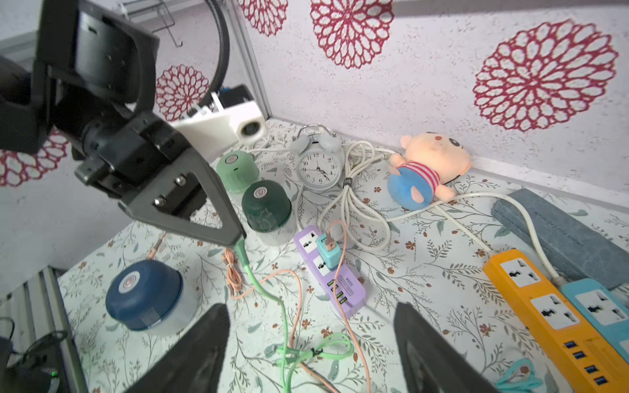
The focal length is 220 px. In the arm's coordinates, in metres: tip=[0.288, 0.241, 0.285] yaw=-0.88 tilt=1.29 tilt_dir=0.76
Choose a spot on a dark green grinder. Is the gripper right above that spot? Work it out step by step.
Dark green grinder: pixel (266, 204)
Where the gripper would land: below the picture
Error right in the picture ≈ -0.117 m
Error up in the picture ≈ 0.230 m
Picture right, in the arm's axes = (cos(yaw), sin(yaw)) = (cos(-0.88), sin(-0.88)) = (0.637, -0.771)
Picture up, in the arm's axes = (-sin(yaw), cos(yaw)) = (0.771, 0.637)
Move = error right * picture right + error up * picture up = -0.117 * (0.637, -0.771) + 0.230 * (0.771, 0.637) = (0.103, 0.237) m
New position = tip + move = (0.288, 0.241) + (0.103, 0.237) = (0.391, 0.478) m
Length of the move = sqrt(0.103^2 + 0.237^2) = 0.258 m
Lined up (within 0.02 m)? 0.258 >= 0.02, so no
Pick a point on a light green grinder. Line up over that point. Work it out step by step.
Light green grinder: pixel (237, 169)
Where the gripper would land: below the picture
Error right in the picture ≈ -0.200 m
Error up in the picture ≈ 0.336 m
Picture right, in the arm's axes = (cos(yaw), sin(yaw)) = (cos(-0.88), sin(-0.88)) = (0.637, -0.771)
Picture up, in the arm's axes = (-sin(yaw), cos(yaw)) = (0.771, 0.637)
Move = error right * picture right + error up * picture up = -0.200 * (0.637, -0.771) + 0.336 * (0.771, 0.637) = (0.132, 0.368) m
New position = tip + move = (0.288, 0.241) + (0.132, 0.368) = (0.420, 0.609) m
Length of the move = sqrt(0.132^2 + 0.368^2) = 0.391 m
Lined up before the move (within 0.02 m)? 0.391 >= 0.02, so no
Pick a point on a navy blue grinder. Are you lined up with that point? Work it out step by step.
Navy blue grinder: pixel (142, 295)
Where the gripper would land: below the picture
Error right in the picture ≈ -0.277 m
Error up in the picture ≈ 0.094 m
Picture right, in the arm's axes = (cos(yaw), sin(yaw)) = (cos(-0.88), sin(-0.88)) = (0.637, -0.771)
Picture up, in the arm's axes = (-sin(yaw), cos(yaw)) = (0.771, 0.637)
Move = error right * picture right + error up * picture up = -0.277 * (0.637, -0.771) + 0.094 * (0.771, 0.637) = (-0.104, 0.273) m
New position = tip + move = (0.288, 0.241) + (-0.104, 0.273) = (0.184, 0.514) m
Length of the move = sqrt((-0.104)^2 + 0.273^2) = 0.292 m
Lined up (within 0.02 m)? 0.292 >= 0.02, so no
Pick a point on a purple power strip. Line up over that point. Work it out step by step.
Purple power strip: pixel (329, 269)
Where the gripper would land: below the picture
Error right in the picture ≈ -0.022 m
Error up in the picture ≈ 0.147 m
Picture right, in the arm's axes = (cos(yaw), sin(yaw)) = (cos(-0.88), sin(-0.88)) = (0.637, -0.771)
Picture up, in the arm's axes = (-sin(yaw), cos(yaw)) = (0.771, 0.637)
Move = error right * picture right + error up * picture up = -0.022 * (0.637, -0.771) + 0.147 * (0.771, 0.637) = (0.099, 0.111) m
New position = tip + move = (0.288, 0.241) + (0.099, 0.111) = (0.387, 0.352) m
Length of the move = sqrt(0.099^2 + 0.111^2) = 0.149 m
Lined up before the move (within 0.02 m)? 0.149 >= 0.02, so no
